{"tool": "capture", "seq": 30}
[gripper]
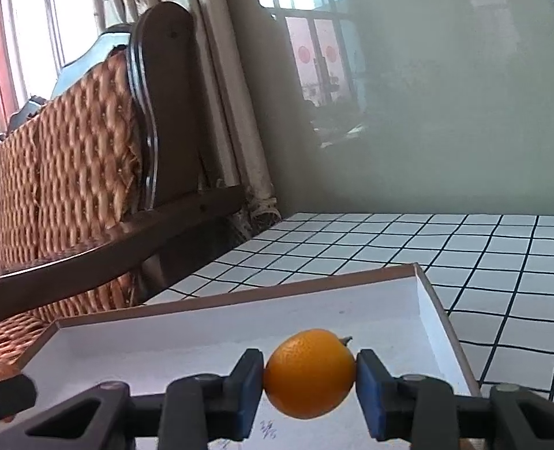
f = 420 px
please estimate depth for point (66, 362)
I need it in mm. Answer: 355 mm
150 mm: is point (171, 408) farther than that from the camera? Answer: no
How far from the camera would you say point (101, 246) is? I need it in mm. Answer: 508 mm
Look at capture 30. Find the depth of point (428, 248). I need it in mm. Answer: 450 mm
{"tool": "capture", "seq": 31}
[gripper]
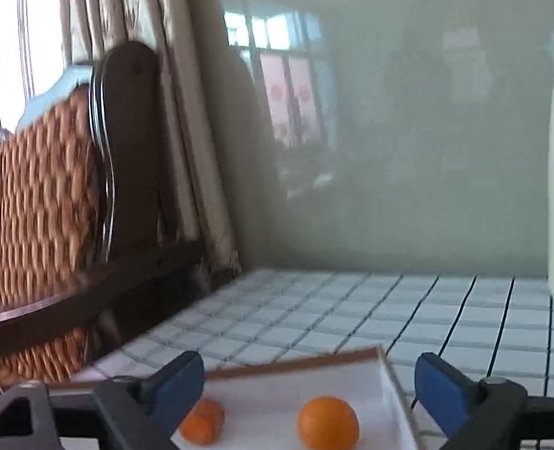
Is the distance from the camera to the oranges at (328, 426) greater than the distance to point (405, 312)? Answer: no
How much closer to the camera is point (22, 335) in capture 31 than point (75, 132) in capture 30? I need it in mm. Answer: 358 mm
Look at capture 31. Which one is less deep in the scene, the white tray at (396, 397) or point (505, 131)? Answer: the white tray at (396, 397)
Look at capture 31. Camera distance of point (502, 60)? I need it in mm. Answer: 425 mm
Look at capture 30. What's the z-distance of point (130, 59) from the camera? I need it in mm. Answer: 629 mm
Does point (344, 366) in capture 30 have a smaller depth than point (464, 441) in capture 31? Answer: no
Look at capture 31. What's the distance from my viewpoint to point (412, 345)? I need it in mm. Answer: 361 mm
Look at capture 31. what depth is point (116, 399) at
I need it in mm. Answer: 80 mm
